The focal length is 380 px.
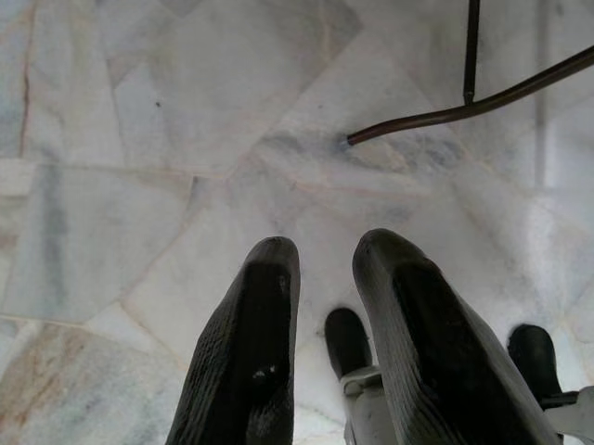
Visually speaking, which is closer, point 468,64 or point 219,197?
point 468,64

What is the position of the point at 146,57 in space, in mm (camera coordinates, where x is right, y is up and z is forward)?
(-339, 364, 832)

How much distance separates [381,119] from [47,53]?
0.769 m

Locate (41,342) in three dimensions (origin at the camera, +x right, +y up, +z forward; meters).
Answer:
(-0.494, -0.235, 0.716)

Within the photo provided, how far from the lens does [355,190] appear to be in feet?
2.353

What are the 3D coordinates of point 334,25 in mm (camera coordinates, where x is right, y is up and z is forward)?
(79, 426, 813)

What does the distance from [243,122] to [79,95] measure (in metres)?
0.384

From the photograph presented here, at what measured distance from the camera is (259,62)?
0.806 m

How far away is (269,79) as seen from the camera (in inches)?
31.15

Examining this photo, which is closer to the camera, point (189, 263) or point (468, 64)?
point (468, 64)

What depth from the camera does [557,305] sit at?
2.141ft

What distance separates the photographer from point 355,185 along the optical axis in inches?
28.30

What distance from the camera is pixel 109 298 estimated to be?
0.722 metres

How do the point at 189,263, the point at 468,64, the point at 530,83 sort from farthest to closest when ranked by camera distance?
the point at 189,263 > the point at 468,64 > the point at 530,83

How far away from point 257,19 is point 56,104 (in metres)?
0.486

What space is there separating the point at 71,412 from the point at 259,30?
0.858 metres

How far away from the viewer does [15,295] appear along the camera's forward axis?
0.740 metres

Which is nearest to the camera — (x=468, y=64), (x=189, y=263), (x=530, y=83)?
(x=530, y=83)

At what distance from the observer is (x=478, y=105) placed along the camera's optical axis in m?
0.567

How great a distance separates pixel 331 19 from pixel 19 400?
0.987 meters

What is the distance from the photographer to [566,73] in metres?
0.466

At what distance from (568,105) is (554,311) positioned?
0.398 meters

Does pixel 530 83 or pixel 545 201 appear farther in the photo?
pixel 545 201
